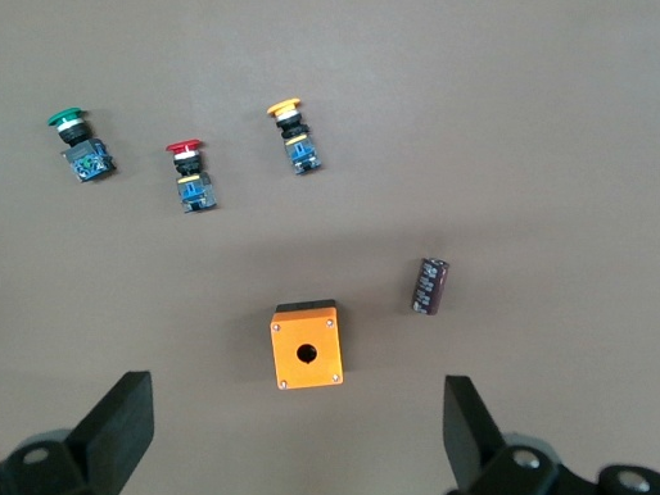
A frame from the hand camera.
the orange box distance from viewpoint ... 53.8 cm
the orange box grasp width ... 7.1 cm
